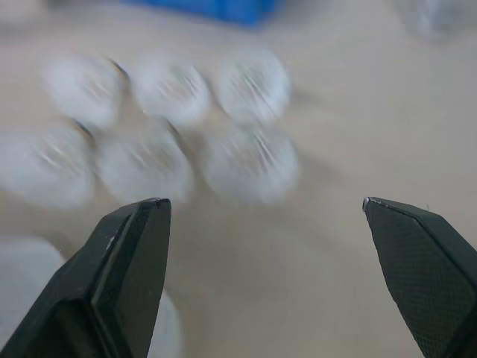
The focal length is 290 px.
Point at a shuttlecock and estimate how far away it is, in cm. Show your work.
Position in the image: (250, 167)
Edge pixels: (203, 164), (298, 164)
Apparent size = 298 - 203 = 95 px
Physical size: about 7.4 cm
Distance = focal length * physical size / apparent size = 290 * 7.4 / 95 = 22.6 cm
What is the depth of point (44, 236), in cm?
19.5
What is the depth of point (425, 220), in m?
0.073
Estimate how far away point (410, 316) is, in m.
0.075
